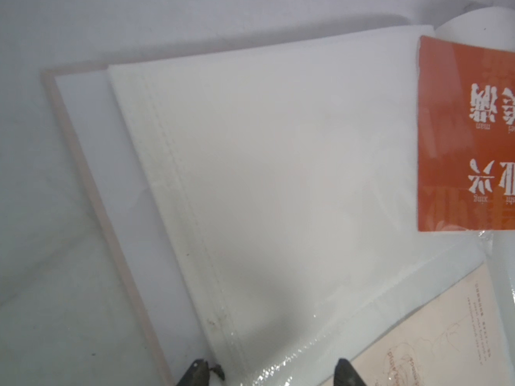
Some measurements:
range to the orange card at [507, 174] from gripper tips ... 174 millimeters
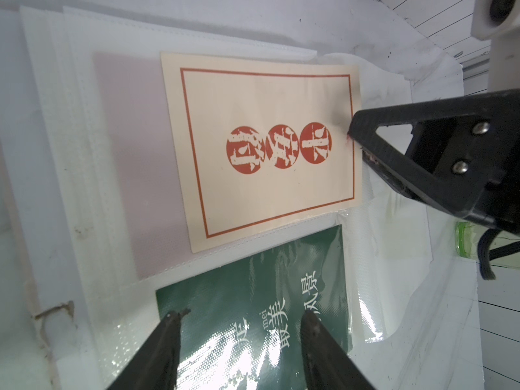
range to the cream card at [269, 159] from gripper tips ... 94 millimeters
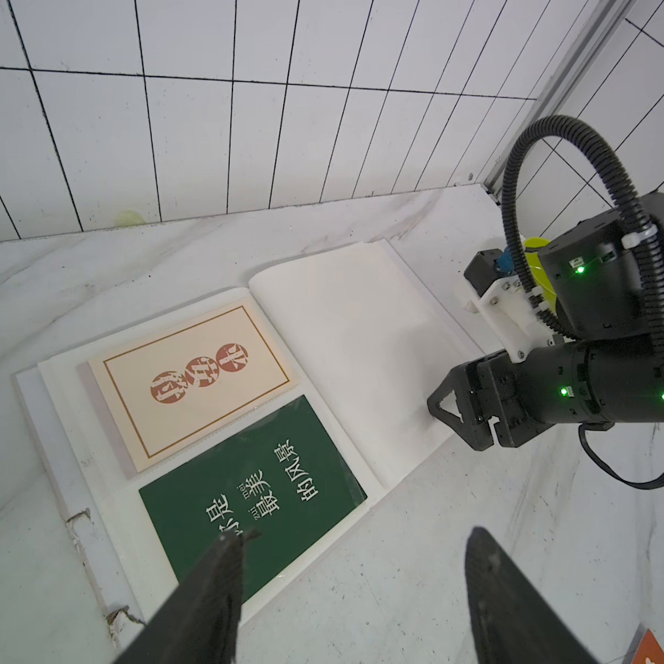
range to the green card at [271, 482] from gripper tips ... 216 millimeters
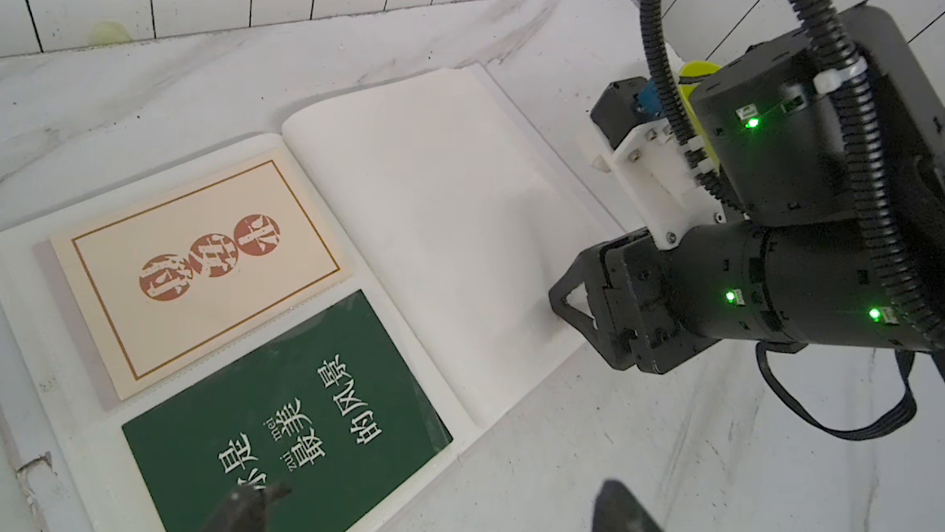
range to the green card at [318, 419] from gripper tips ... 218 millimeters
